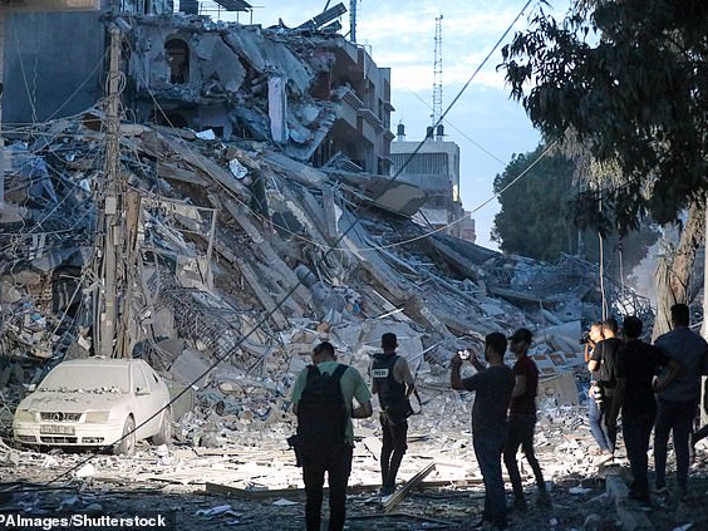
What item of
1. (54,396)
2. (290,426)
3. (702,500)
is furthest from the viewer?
(290,426)

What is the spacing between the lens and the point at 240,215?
3066 centimetres

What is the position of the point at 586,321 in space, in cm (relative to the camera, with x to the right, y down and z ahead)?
(787, 191, 3552)

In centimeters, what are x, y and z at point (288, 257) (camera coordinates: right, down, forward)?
(-195, -22, 3109)

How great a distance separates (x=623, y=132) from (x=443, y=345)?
1892 cm

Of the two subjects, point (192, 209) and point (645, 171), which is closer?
point (645, 171)

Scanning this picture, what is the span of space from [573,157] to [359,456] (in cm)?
689

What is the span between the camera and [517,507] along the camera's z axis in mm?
9710

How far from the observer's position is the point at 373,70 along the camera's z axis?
195 ft

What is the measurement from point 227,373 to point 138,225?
473 centimetres

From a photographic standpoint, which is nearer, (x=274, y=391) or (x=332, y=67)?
(x=274, y=391)

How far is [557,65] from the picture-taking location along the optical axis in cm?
1018

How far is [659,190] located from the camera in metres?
10.4

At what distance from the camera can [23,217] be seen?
25360 mm

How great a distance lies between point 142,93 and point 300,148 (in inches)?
277

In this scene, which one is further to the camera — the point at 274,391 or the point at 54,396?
the point at 274,391

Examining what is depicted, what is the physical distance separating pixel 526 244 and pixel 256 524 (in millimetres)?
55264

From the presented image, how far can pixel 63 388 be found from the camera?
16058 millimetres

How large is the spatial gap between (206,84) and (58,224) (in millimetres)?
19212

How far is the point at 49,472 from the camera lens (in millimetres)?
13492

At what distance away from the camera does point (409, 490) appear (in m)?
11.2

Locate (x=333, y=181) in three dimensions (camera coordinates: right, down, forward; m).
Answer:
(-0.75, -3.03, 37.94)

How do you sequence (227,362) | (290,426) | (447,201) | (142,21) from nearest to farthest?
(290,426) < (227,362) < (142,21) < (447,201)
